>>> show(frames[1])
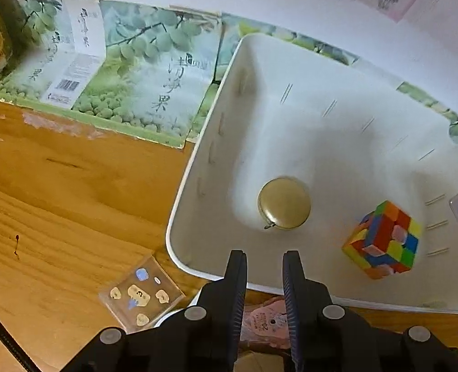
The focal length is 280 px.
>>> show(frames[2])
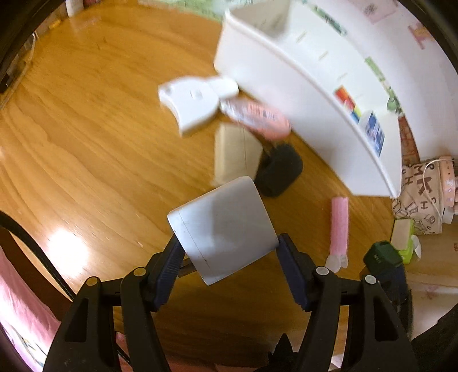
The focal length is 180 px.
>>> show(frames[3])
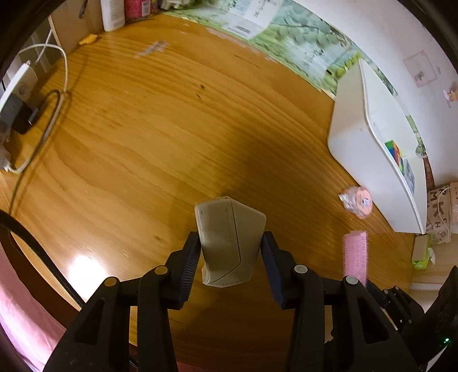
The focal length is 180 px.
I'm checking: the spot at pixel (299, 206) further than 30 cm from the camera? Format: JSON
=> {"value": false}
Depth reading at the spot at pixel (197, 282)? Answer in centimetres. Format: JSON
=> {"value_cm": 14.9}
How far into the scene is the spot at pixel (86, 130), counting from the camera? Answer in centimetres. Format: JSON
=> {"value_cm": 13.9}
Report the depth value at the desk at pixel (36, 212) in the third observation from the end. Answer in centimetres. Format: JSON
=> {"value_cm": 24.2}
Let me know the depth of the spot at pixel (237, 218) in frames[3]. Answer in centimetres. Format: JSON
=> {"value_cm": 10.6}
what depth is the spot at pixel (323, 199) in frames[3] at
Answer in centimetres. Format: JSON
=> {"value_cm": 20.4}
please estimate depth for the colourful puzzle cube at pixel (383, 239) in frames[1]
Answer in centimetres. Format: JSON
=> {"value_cm": 22.5}
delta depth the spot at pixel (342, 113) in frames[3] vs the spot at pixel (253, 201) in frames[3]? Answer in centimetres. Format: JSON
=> {"value_cm": 3.3}
